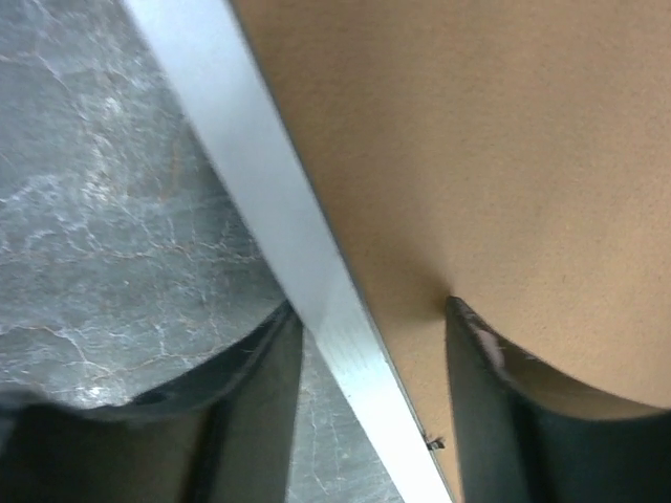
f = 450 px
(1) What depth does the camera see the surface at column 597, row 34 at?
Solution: Around 11.6 centimetres.
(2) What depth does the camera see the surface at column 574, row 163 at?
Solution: Around 13.4 centimetres.
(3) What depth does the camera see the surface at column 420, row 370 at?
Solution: Around 16.4 centimetres.
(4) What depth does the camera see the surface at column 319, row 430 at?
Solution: Around 18.9 centimetres.
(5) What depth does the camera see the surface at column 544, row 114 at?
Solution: Around 12.5 centimetres.
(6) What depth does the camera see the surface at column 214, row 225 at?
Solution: Around 13.9 centimetres.
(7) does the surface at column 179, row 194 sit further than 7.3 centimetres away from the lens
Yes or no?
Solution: yes
